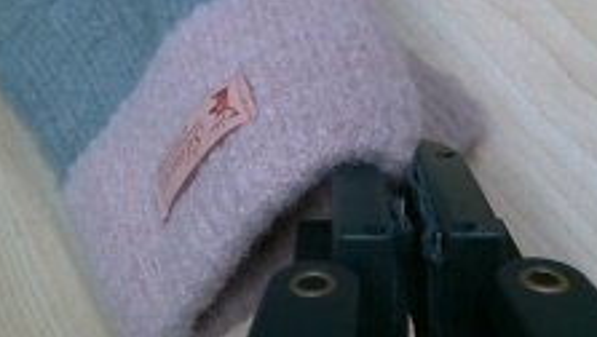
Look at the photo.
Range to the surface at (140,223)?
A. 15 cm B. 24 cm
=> A
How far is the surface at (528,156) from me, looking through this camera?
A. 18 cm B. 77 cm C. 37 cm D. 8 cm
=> A
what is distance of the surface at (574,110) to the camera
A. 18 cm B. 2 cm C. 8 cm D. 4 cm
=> A
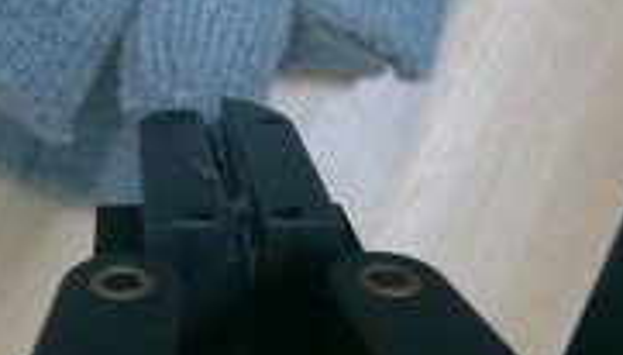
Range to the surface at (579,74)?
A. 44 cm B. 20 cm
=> B
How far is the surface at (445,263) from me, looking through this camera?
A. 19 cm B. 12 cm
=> A
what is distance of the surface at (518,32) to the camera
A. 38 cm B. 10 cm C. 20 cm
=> C
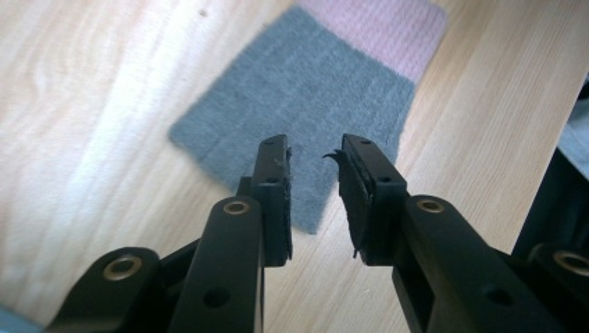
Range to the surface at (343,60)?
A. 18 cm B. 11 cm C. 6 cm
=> A
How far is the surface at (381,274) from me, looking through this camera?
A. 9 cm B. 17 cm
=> B
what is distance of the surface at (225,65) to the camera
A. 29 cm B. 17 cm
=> B
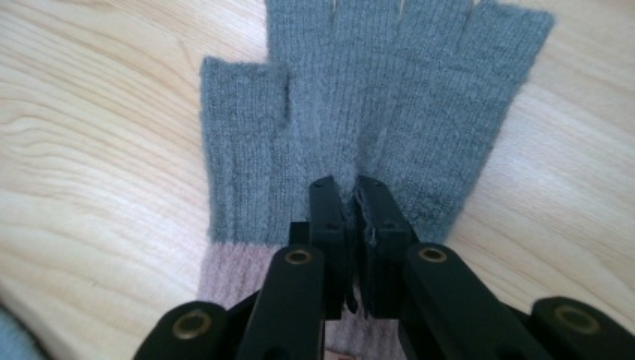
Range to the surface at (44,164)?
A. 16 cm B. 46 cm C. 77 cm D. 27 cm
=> A
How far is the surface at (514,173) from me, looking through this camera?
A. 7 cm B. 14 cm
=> B
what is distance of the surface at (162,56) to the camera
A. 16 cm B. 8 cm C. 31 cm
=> A
